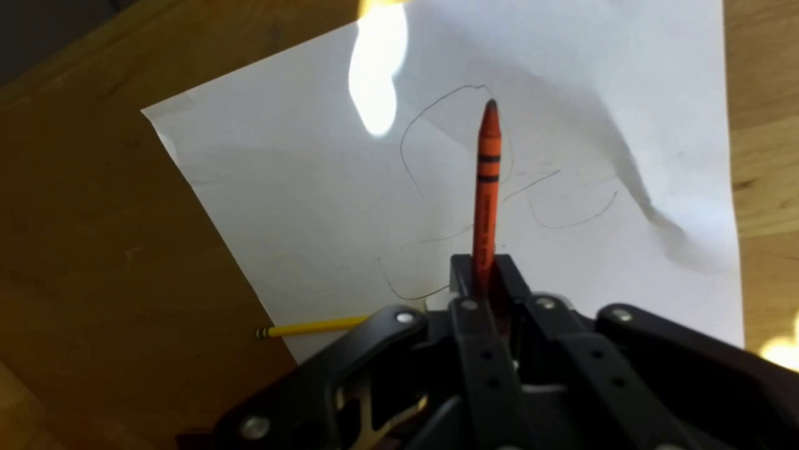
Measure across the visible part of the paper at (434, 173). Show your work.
True size ≈ 29.0 cm
Endpoints: (181, 173), (729, 173)
Apparent size = 729 − 181 = 548 px
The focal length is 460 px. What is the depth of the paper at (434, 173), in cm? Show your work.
Distance from the camera = focal length × true size / apparent size = 460 × 29.0 / 548 = 24.3 cm
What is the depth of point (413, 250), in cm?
26.2
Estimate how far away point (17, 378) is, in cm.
51.6
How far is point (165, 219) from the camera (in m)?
0.310
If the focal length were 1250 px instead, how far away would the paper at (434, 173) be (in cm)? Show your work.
Distance from the camera = focal length × true size / apparent size = 1250 × 29.0 / 548 = 66.1 cm
